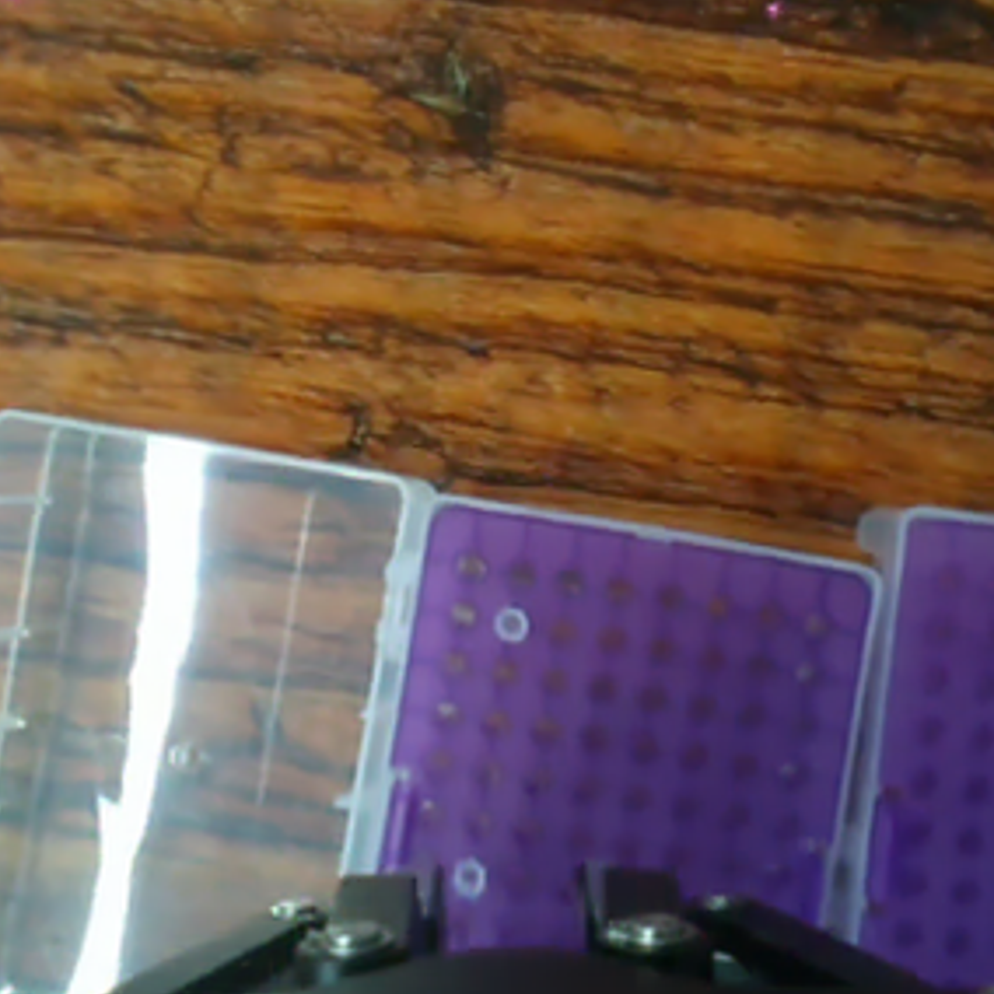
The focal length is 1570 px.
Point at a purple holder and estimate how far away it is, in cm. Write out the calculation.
Location: (631, 694)
Endpoints: (402, 714), (840, 785)
Size in the image = √((840 − 402)² + (785 − 714)²) = 444 px
Actual size ≈ 7.8 cm
Depth = focal length × actual size ÷ size in the image = 1570 × 7.8 ÷ 444 = 27.6 cm
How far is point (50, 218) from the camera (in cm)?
32.5
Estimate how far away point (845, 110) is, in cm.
32.1
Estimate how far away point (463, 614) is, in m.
0.28
